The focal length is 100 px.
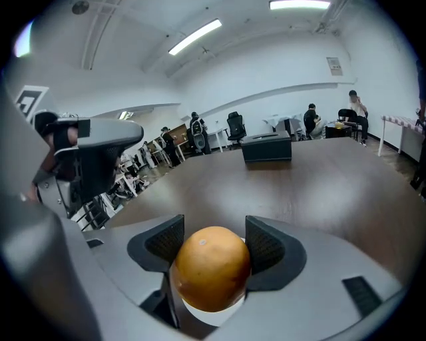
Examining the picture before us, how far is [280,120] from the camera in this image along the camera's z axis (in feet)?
6.311

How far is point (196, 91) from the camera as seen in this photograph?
321.3 cm

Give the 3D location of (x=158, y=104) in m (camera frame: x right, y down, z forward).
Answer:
(-1.771, -2.033, 2.736)

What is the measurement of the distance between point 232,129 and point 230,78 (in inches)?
67.01

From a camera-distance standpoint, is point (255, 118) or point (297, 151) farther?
point (255, 118)

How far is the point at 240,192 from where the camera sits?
0.311 m

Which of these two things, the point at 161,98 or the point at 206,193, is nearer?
the point at 206,193

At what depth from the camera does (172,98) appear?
312.7 centimetres

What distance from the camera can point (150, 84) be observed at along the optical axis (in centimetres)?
233.2

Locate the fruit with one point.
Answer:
[212,266]

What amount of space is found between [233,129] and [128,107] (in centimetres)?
314.5

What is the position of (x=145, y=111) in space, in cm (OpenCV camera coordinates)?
(-365.9, -298.3, 444.2)

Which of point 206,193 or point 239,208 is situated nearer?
point 239,208

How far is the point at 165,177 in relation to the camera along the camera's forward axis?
26.67 inches

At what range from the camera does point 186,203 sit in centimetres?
35.6

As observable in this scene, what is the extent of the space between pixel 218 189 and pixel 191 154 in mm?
4107

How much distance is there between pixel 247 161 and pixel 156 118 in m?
5.661

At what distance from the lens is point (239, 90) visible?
2.691 metres
